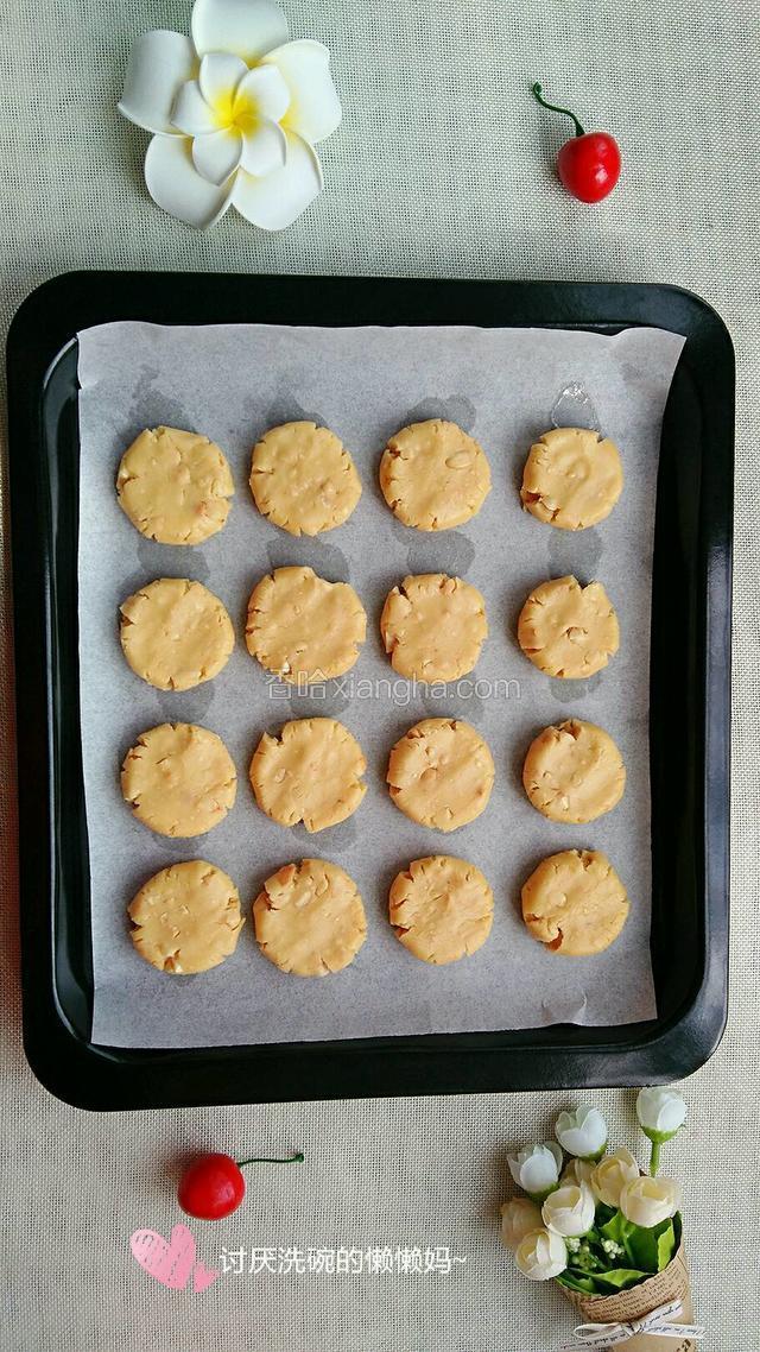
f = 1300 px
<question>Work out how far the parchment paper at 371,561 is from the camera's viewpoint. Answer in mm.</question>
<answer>526 millimetres</answer>
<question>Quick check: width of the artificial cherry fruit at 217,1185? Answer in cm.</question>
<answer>2.6 centimetres</answer>
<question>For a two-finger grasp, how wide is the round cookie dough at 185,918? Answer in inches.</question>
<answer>1.8 inches</answer>
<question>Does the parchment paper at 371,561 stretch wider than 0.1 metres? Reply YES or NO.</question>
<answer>YES</answer>
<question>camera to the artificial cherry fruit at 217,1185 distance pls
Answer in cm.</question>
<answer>51.7 centimetres</answer>
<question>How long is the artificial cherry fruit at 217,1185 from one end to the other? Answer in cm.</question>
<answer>5.1 centimetres</answer>
